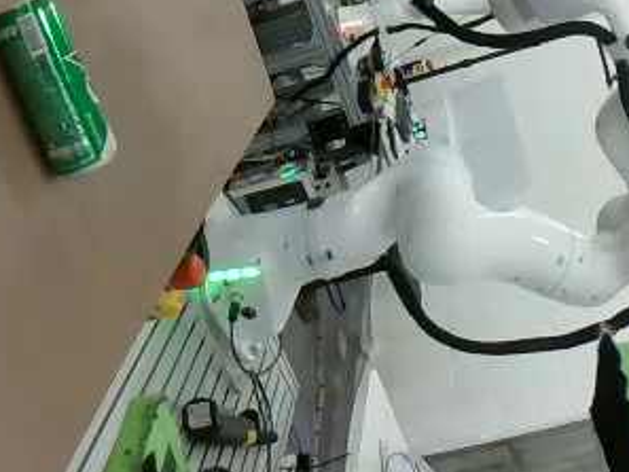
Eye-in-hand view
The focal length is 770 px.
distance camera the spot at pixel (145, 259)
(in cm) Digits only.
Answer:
66.9
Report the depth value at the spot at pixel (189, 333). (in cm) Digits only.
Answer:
99.6
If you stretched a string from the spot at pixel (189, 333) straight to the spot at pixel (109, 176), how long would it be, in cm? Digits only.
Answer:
40.1
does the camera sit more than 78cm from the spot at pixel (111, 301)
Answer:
No
